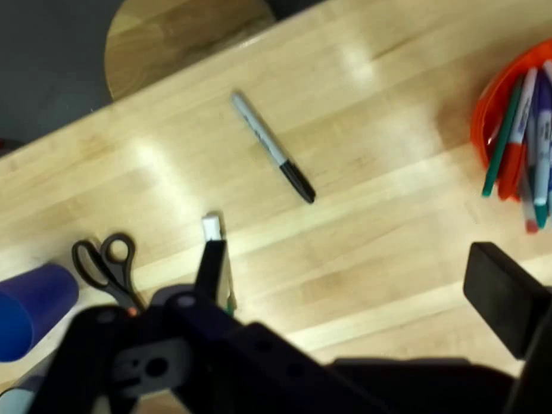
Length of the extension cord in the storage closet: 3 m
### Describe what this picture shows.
A robot gripper's dark jaws reach over a wooden table holding a gray marker with a black cap, black-handled scissors, a blue cup and an orange container of colorful markers.

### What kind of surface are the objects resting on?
A light wooden tabletop

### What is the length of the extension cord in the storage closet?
3 m

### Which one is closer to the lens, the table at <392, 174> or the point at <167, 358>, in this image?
It looks like the point at <167, 358> is nearer.

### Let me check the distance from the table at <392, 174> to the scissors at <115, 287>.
Roughly 33 centimeters in a straight line.

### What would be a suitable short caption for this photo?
Gripper above a table of stationery

